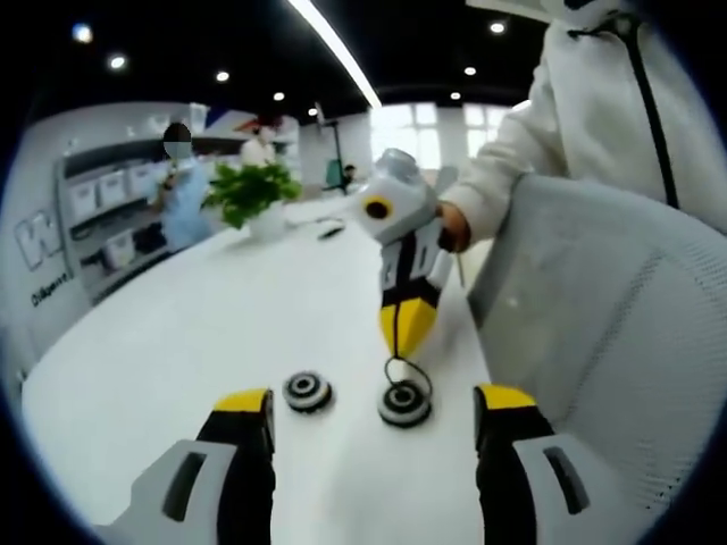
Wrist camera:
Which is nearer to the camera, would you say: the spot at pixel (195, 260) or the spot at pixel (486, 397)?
spot at pixel (486, 397)

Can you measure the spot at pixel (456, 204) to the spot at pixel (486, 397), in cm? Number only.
23.2

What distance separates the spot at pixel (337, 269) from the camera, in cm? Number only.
47.4

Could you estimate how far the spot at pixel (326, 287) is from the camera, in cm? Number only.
40.5

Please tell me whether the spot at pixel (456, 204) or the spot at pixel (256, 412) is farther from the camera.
spot at pixel (456, 204)

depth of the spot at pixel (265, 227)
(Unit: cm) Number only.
79.9

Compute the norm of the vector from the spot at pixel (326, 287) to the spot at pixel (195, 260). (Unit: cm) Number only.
64.8

